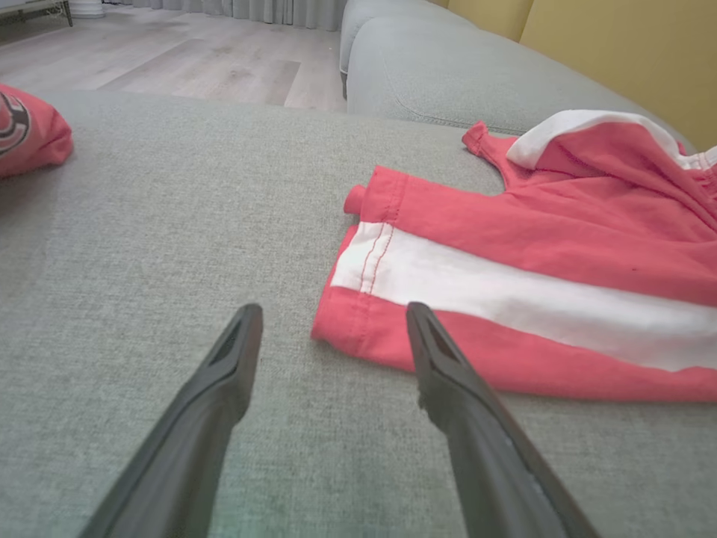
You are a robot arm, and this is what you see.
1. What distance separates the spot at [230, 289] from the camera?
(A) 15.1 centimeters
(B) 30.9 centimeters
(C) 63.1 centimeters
A
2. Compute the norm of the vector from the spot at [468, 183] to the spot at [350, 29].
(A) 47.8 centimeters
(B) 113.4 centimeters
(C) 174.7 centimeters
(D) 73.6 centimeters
C
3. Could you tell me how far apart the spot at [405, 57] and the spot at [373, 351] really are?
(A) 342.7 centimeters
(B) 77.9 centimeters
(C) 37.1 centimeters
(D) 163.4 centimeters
B
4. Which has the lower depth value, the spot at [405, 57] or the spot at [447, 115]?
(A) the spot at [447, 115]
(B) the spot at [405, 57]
A
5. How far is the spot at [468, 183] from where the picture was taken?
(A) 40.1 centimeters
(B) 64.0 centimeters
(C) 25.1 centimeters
C
